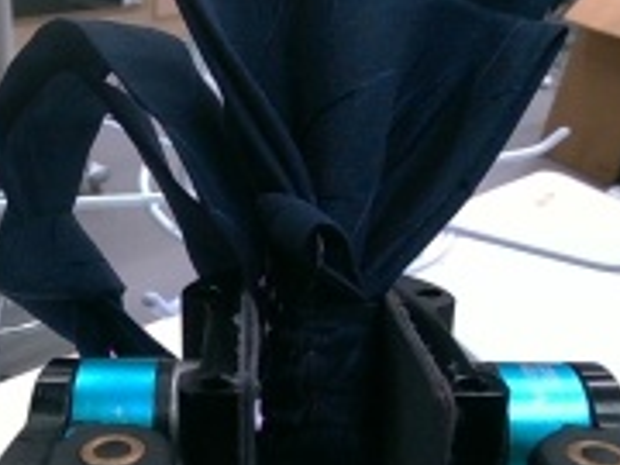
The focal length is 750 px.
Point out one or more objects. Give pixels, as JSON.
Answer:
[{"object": "navy bow tie", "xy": [335, 108]}]

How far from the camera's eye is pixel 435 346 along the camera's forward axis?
3.57 inches

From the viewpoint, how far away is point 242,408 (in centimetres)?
7.7

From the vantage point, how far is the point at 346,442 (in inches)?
3.66

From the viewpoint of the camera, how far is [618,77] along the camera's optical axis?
2.259 metres

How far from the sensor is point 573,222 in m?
0.715

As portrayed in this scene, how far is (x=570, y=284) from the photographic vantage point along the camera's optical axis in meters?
0.613

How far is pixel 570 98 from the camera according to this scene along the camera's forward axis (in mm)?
2373

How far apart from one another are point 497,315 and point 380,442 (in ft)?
1.597

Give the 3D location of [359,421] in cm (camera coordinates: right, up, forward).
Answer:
(0.6, -2.4, 9.4)

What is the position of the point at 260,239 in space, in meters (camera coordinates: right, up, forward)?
(-0.007, -0.001, 0.097)

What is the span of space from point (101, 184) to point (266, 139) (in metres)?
1.903

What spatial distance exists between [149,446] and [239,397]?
0.038 ft

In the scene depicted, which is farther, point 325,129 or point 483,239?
point 483,239

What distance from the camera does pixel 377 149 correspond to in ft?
0.315
